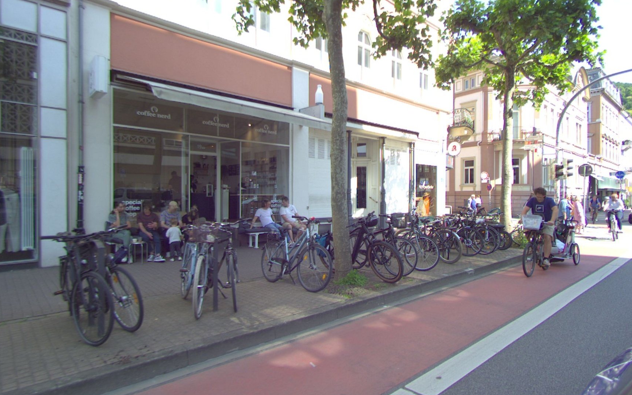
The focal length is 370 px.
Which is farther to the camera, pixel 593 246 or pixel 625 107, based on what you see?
pixel 625 107

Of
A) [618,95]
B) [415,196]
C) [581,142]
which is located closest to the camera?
[415,196]

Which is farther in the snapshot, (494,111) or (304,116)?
(494,111)

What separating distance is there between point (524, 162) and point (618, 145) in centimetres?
3520

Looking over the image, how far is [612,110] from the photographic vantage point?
49.4m

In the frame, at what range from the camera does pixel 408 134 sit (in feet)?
52.6

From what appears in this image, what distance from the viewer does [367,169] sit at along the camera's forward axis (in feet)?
52.2

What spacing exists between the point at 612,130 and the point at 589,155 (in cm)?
1434

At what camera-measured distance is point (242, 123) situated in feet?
49.4

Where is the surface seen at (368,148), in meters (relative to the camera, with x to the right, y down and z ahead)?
(2.27, -2.07, 15.91)

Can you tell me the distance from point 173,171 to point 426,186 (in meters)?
11.4

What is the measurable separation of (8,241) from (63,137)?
2.32 meters

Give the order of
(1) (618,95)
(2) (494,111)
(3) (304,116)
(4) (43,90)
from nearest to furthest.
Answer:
(4) (43,90)
(3) (304,116)
(2) (494,111)
(1) (618,95)

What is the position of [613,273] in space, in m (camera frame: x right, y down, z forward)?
(5.98, 1.47, 7.38)

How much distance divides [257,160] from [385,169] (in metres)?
5.51

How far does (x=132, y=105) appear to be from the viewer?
13.7 m

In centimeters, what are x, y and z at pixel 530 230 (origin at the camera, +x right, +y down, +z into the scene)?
(449, 65, 765)

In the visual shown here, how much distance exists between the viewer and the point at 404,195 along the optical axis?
16.7 meters

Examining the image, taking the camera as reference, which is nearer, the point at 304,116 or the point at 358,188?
the point at 304,116

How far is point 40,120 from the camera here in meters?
7.20

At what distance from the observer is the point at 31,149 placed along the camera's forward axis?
24.1ft

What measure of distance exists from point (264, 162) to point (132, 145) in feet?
16.5

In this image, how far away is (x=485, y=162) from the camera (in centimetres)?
2991
